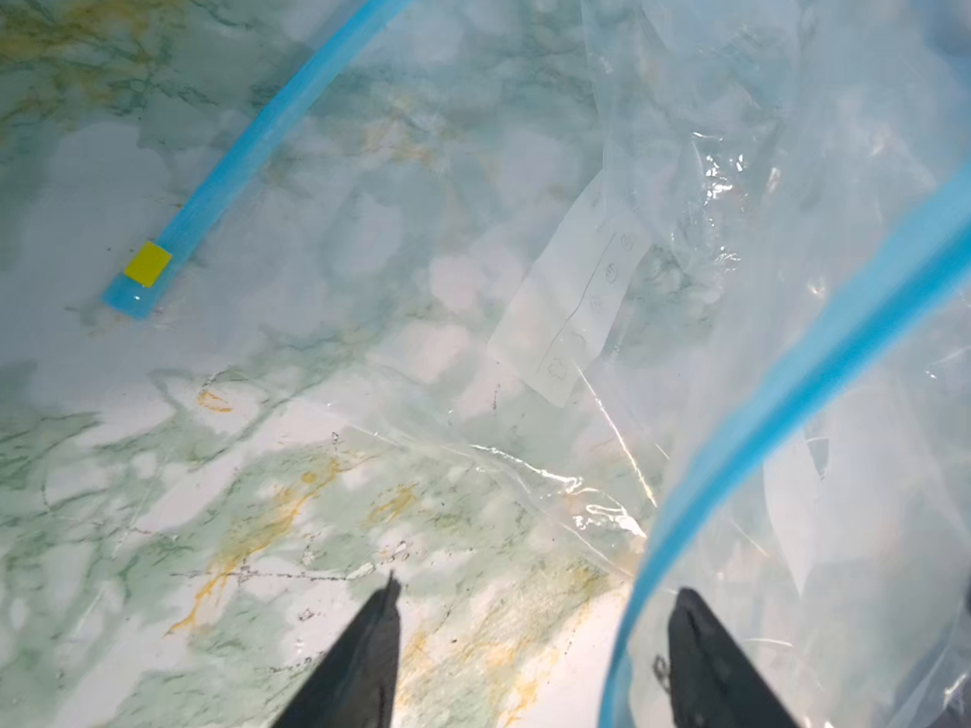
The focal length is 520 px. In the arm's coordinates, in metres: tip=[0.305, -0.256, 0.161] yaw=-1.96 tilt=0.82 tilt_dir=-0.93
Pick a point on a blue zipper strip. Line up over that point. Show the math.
Blue zipper strip: pixel (126, 296)
Where the gripper would land: (358, 517)
Error right in the picture ≈ -0.089 m
Error up in the picture ≈ 0.079 m
Picture right, in the arm's axes = (cos(yaw), sin(yaw)) = (cos(-1.96), sin(-1.96)) = (-0.379, -0.925)
Picture up, in the arm's axes = (-sin(yaw), cos(yaw)) = (0.925, -0.379)
Move = error right · picture right + error up · picture up = -0.089 · (-0.379, -0.925) + 0.079 · (0.925, -0.379) = (0.107, 0.052) m
New position = tip + move = (0.305, -0.256) + (0.107, 0.052) = (0.412, -0.204) m
Distance to move = √(0.107² + 0.052²) = 0.119 m
Already lined up (within 0.02 m)? 0.119 ≥ 0.02, so no
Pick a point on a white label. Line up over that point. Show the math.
White label: pixel (556, 322)
Where the gripper would land: (358, 517)
Error right in the picture ≈ 0.097 m
Error up in the picture ≈ 0.088 m
Picture right, in the arm's axes = (cos(yaw), sin(yaw)) = (cos(-1.96), sin(-1.96)) = (-0.379, -0.925)
Picture up, in the arm's axes = (-sin(yaw), cos(yaw)) = (0.925, -0.379)
Move = error right · picture right + error up · picture up = 0.097 · (-0.379, -0.925) + 0.088 · (0.925, -0.379) = (0.045, -0.123) m
New position = tip + move = (0.305, -0.256) + (0.045, -0.123) = (0.350, -0.379) m
Distance to move = √(0.045² + (-0.123)²) = 0.131 m
Already lined up (within 0.02 m)? 0.131 ≥ 0.02, so no
